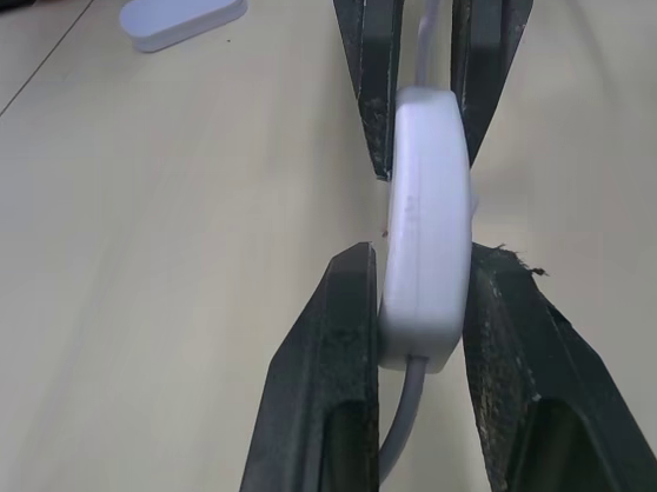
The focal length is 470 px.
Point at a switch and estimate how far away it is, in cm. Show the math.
Position in the image: (424, 232)
Edges: (390, 213), (471, 220)
Apparent size = √((471 − 390)² + (220 − 213)²) = 81 px
Physical size ≈ 1.4 cm
Depth = focal length × physical size ÷ apparent size = 470 × 1.4 ÷ 81 = 8.1 cm
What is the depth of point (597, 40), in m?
0.233
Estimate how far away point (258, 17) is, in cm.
28.7
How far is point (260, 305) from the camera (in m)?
0.176
